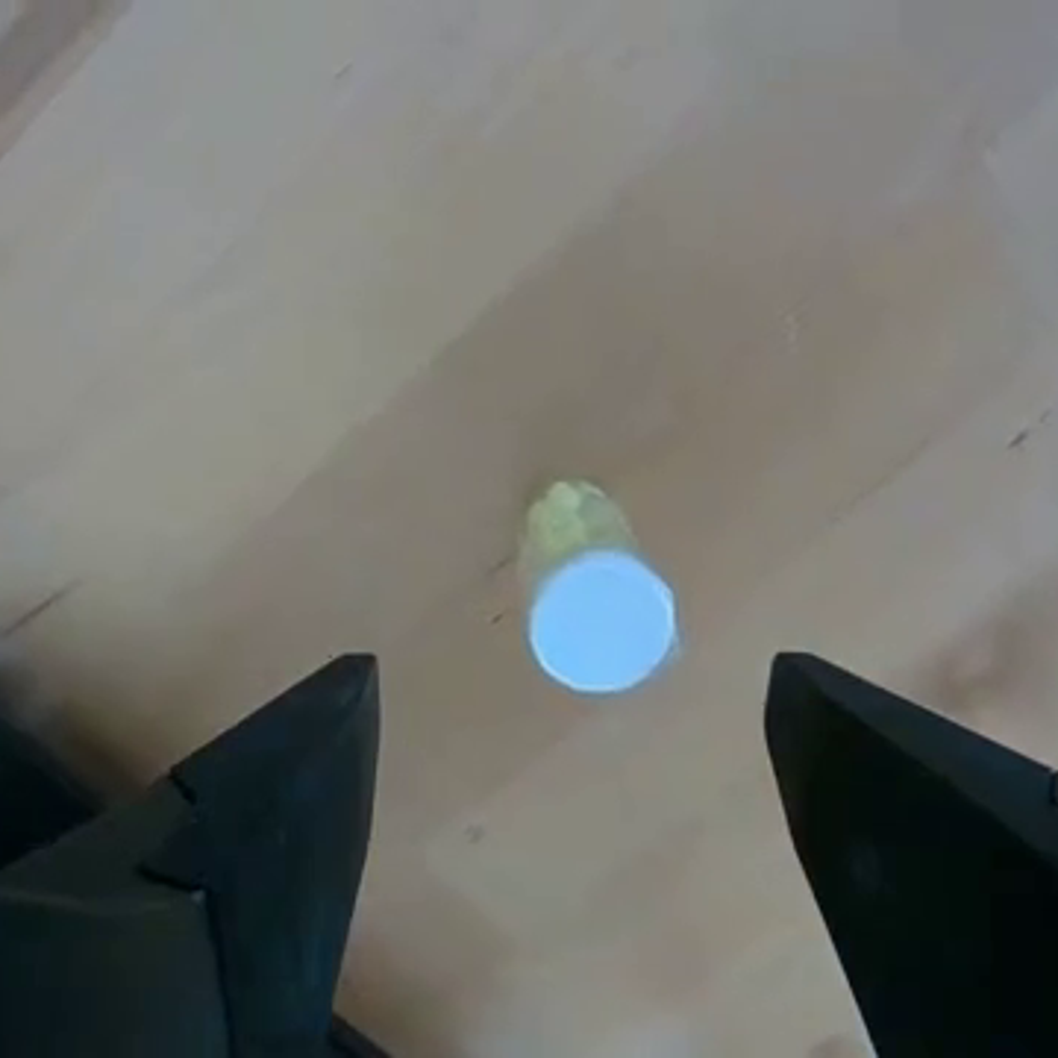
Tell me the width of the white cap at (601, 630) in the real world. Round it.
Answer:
1 inch
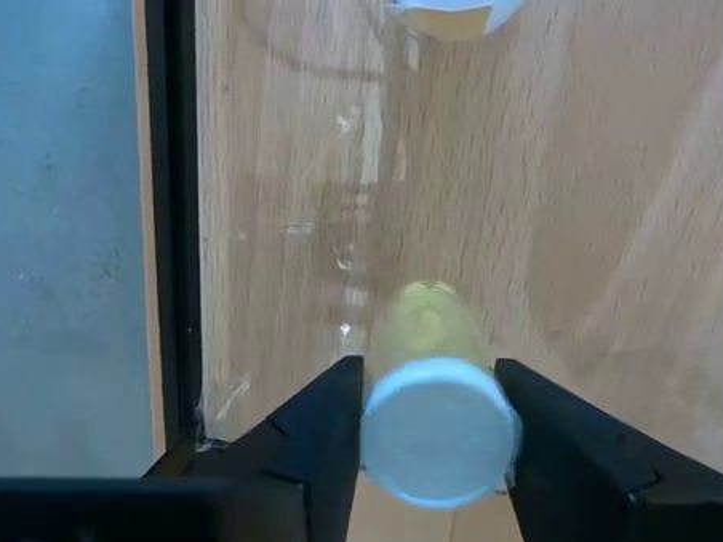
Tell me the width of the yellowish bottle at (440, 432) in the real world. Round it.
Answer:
1 inch
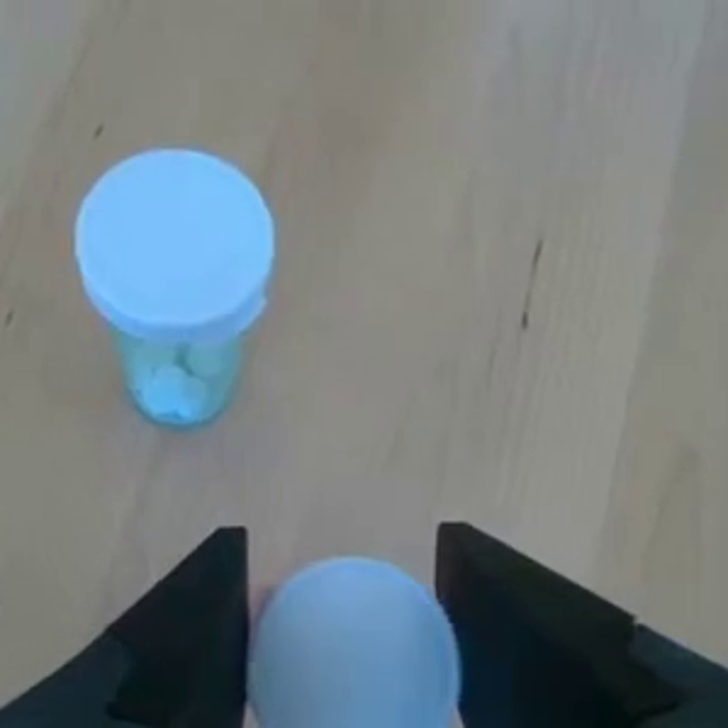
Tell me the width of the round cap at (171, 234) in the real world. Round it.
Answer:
1 inch
